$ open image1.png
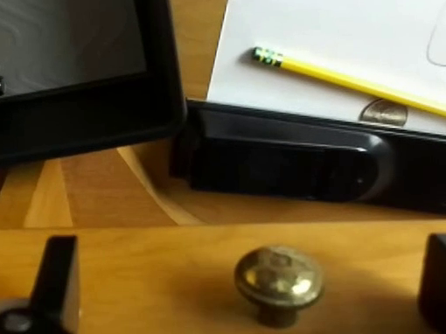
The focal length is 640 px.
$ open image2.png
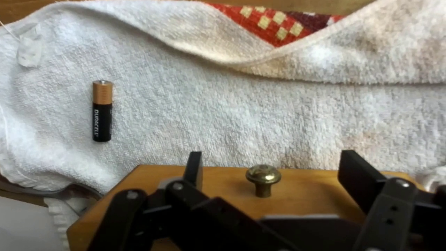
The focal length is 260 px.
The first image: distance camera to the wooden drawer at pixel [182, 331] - 158 mm
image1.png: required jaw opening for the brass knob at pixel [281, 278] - 18 mm
